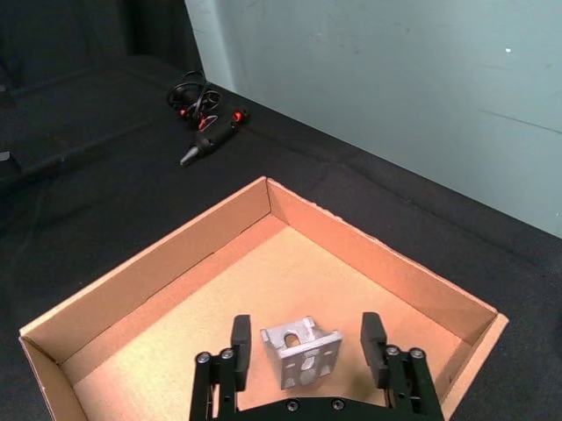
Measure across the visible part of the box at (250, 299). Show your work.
Real size ~ 25.1 cm
Edge pixels: (64, 301), (473, 297)
Size in the image = sqrt((473 - 64)**2 + (301 - 297)**2) = 409 px
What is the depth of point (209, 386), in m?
0.124
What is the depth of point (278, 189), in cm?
29.0
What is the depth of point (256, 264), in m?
0.277
